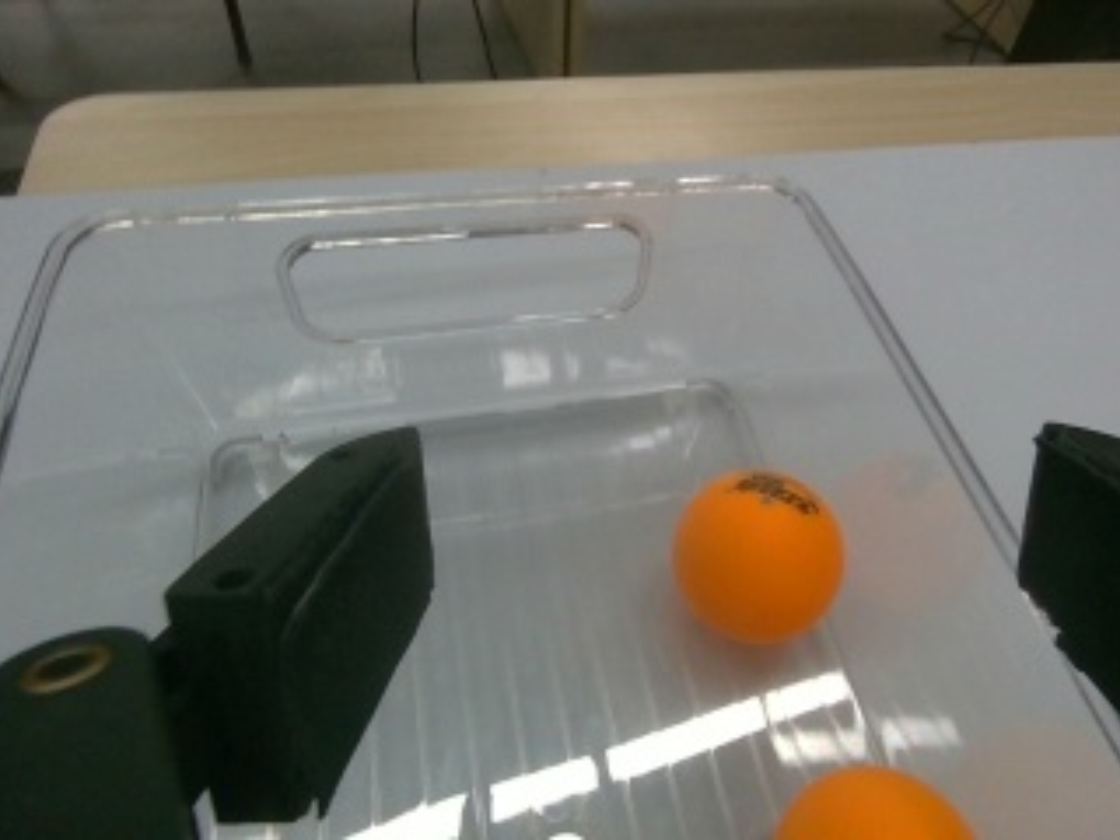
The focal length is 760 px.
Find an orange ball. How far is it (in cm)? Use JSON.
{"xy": [757, 551], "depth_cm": 16.6}
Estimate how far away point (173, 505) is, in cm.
19.9
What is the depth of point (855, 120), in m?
0.393
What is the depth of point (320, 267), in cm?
25.7
